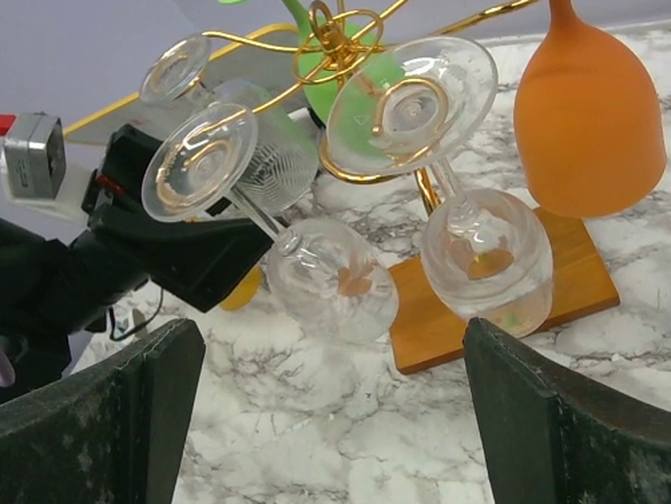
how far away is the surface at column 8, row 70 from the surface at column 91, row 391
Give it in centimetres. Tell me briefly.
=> About 83.2 cm, straight-line.
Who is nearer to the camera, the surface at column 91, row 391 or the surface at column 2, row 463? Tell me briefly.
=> The surface at column 2, row 463 is closest.
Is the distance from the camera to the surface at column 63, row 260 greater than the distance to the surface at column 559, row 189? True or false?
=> True.
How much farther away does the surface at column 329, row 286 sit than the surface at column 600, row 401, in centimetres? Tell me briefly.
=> 23.8 cm farther.
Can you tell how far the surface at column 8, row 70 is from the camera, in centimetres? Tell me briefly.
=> Depth: 75.2 cm.
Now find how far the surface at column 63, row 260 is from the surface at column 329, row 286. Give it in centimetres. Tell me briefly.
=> Close to 19.1 cm.
